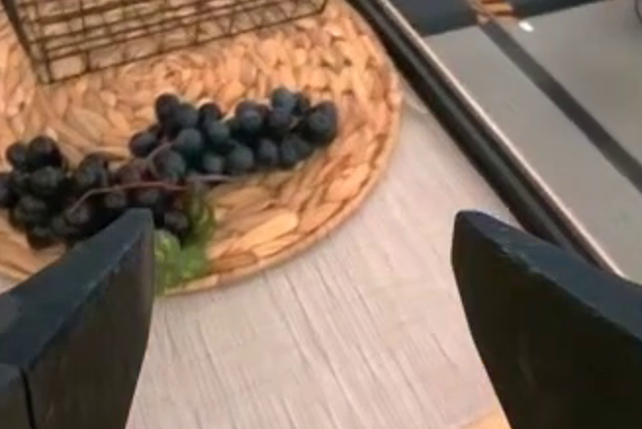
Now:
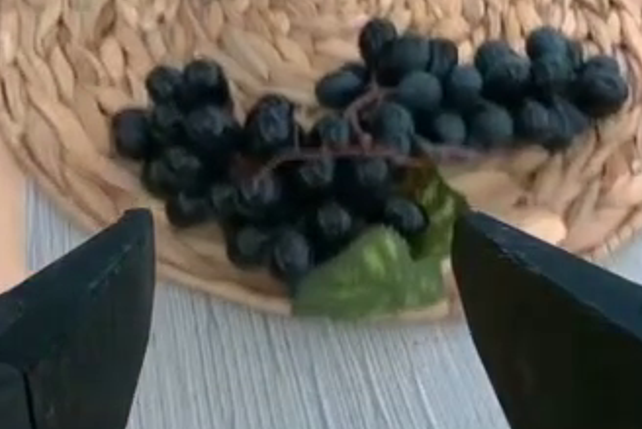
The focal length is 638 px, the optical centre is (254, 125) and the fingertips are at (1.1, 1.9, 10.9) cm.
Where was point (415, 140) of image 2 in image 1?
[186, 173]
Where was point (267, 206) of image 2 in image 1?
[82, 224]
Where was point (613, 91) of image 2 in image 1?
[323, 126]
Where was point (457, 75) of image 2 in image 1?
[212, 127]
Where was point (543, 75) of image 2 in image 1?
[273, 121]
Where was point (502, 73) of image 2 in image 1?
[242, 123]
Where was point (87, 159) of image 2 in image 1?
out of view
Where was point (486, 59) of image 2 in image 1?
[239, 113]
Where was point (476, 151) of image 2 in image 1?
[234, 176]
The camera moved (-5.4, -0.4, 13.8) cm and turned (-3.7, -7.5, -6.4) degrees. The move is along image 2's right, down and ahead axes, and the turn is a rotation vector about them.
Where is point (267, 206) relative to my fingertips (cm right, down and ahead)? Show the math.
Match in image 1: (82, 224)
Lens distortion: small
Corrected for the turn = (82, 224) rotated by (3.7, 7.5, 6.4) degrees = (162, 166)
Parallax in x = 162 - 267 = -105 px
Pixels from centre = 162 - 254 = -92 px
Depth = (focal length * move right - pixels from centre * move ahead) / parallax = (638 * (-5.4) - (-92) * 13.8) / (-105) = (-3445.2 - (-1269.6)) / (-105) = -2175.6 / (-105) = 20.7 cm
Right of the camera = (x - centre x) * depth / focal length = (267 - 254) * 20.7 / 638 = 0.4 cm
Down from the camera = (y - centre y) * depth / focal length = (206 - 125) * 20.7 / 638 = 2.6 cm
From the fingertips = (right, down, depth) - fingertips = (0.4, 2.6, 20.7) - (1.1, 1.9, 10.9) = (-0.7, 0.7, 9.8) cm
Would the fingertips close on that exact spot? no
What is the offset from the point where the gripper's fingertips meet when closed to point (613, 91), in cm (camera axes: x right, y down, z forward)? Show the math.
Match in image 1: (323, 126)
Lens distortion: small
Corrected for the turn = (323, 126) rotated by (3.7, 7.5, 6.4) degrees = (411, 97)
Parallax in x = 411 - 613 = -202 px
Pixels from centre = 411 - 254 = 157 px
Depth = (focal length * move right - pixels from centre * move ahead) / parallax = (638 * (-5.4) - 157 * 13.8) / (-202) = (-3445.2 - 2166.6) / (-202) = -5611.8 / (-202) = 27.8 cm
Right of the camera ~ 15.8 cm
Down from the camera ~ -1.5 cm
From the fingertips = (right, down, depth) - fingertips = (15.8, -1.5, 27.8) - (1.1, 1.9, 10.9) = (14.7, -3.4, 16.9) cm
Would the fingertips close on that exact spot? no
